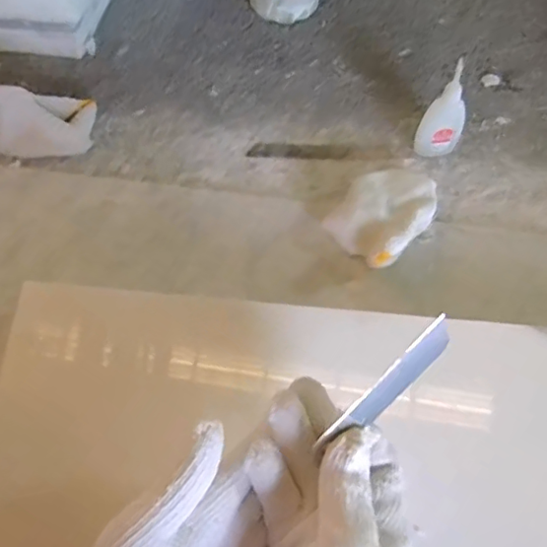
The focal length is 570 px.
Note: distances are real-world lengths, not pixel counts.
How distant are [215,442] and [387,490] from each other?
0.320ft

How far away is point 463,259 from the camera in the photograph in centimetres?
51.4

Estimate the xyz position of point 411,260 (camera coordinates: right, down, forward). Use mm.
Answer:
(123, -11, 509)

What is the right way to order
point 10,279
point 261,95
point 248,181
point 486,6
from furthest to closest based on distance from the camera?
point 486,6 > point 261,95 > point 248,181 > point 10,279

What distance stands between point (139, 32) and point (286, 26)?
17.4 cm

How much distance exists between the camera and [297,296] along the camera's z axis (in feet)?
1.60

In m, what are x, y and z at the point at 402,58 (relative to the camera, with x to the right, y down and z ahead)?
(0.146, -0.243, 0.651)

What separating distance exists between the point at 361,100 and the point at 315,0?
155 mm

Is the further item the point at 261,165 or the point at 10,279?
the point at 261,165

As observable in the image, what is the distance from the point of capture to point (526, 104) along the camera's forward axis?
62.9 centimetres

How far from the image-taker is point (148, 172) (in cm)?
56.8

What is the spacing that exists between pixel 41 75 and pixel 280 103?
27.2cm

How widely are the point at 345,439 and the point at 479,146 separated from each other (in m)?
0.41

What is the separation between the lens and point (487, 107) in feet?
2.05

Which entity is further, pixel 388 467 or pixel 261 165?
pixel 261 165

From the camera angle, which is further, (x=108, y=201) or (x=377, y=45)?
(x=377, y=45)

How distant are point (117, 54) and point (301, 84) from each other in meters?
0.21

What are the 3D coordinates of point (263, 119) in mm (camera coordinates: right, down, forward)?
(-11, -163, 604)

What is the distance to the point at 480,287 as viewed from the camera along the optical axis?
50.0 cm

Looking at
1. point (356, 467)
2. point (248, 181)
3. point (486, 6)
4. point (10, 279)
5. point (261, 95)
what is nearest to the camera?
point (356, 467)

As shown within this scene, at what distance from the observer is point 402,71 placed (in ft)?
2.11

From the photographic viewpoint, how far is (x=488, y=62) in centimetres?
66.1

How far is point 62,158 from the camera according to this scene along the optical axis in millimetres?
567
